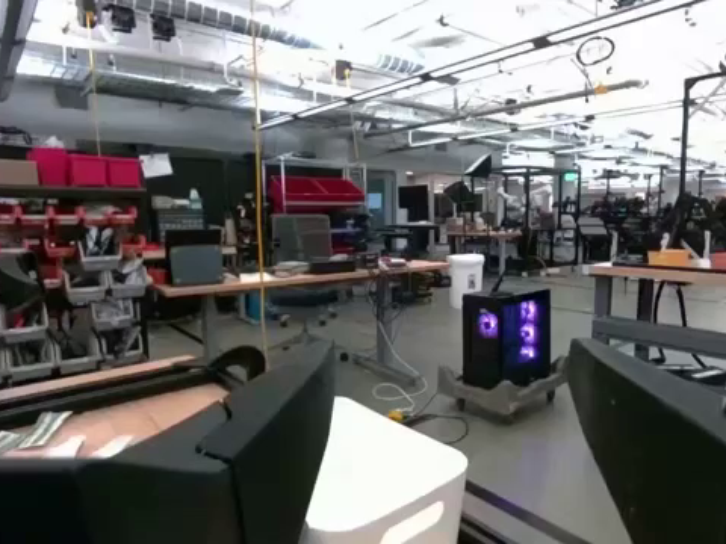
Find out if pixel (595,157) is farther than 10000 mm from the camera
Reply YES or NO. NO.
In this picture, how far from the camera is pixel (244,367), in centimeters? 83.0 cm.
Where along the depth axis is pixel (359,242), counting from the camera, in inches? 127.7 in.
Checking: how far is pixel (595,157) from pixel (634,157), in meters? 0.383 m.
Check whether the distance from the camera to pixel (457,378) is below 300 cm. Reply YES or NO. YES.
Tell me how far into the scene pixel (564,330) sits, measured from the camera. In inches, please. 132.7 in.
